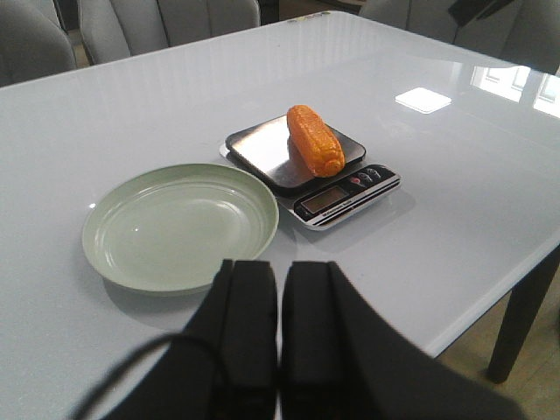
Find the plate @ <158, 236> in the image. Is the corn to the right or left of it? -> right
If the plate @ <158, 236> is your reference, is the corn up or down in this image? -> up
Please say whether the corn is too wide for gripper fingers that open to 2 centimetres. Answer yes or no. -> yes
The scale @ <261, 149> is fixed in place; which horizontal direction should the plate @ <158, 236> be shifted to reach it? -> right
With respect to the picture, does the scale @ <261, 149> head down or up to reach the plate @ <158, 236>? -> down
